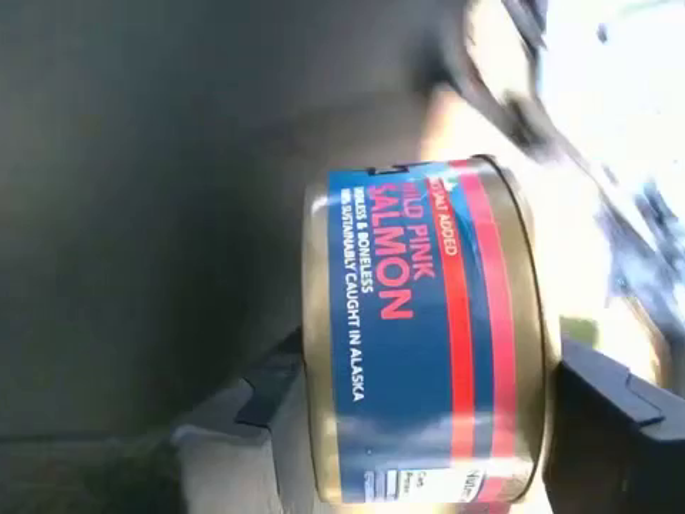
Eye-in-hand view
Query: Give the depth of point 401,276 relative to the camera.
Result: approx. 3.3 inches
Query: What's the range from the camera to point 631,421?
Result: approx. 2.3 inches
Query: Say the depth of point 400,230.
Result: approx. 3.4 inches
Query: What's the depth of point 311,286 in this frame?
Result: approx. 3.4 inches
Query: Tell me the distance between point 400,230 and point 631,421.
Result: approx. 1.9 inches
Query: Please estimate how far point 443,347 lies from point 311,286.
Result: approx. 1.0 inches
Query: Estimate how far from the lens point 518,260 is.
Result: approx. 3.2 inches
